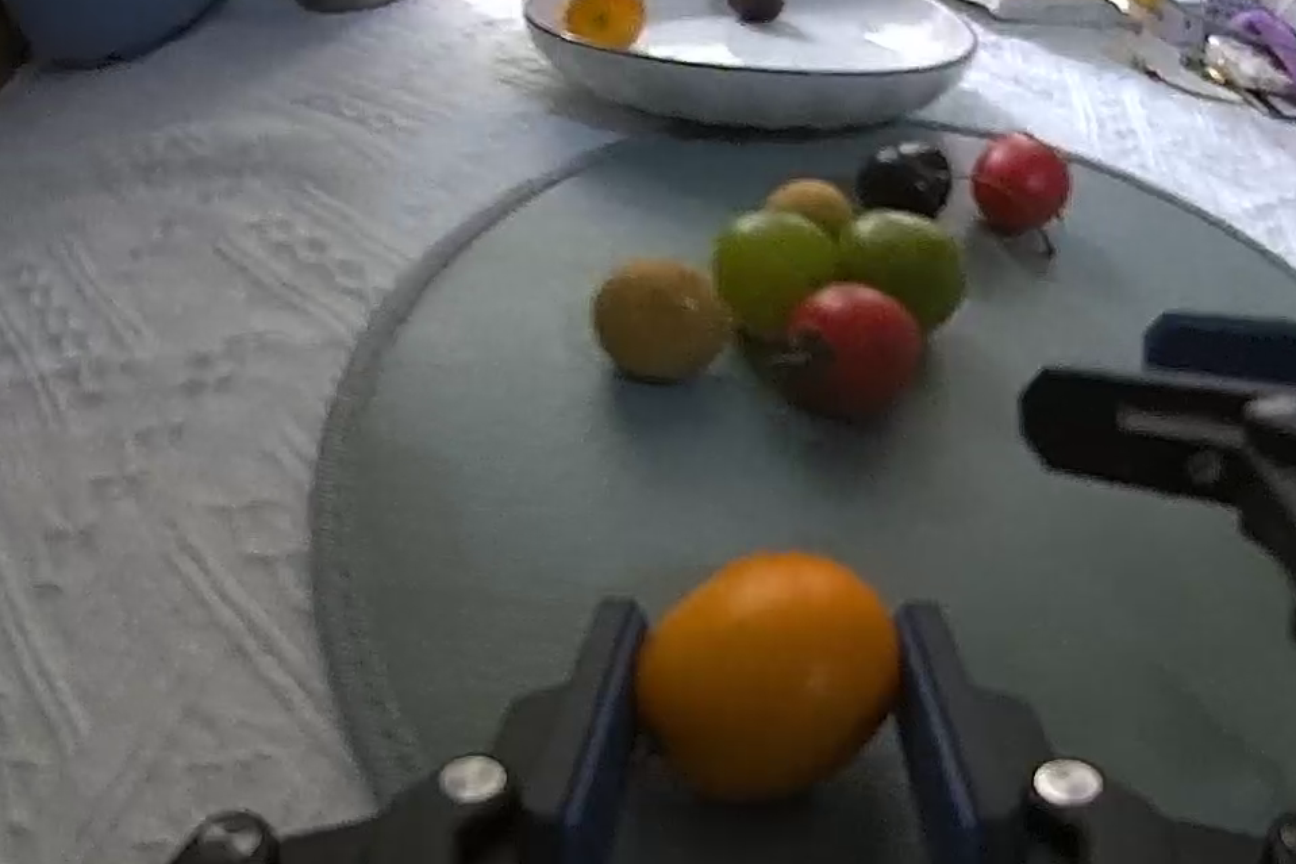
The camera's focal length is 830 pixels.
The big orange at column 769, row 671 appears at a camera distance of 9.9cm.
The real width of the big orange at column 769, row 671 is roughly 3.6cm.
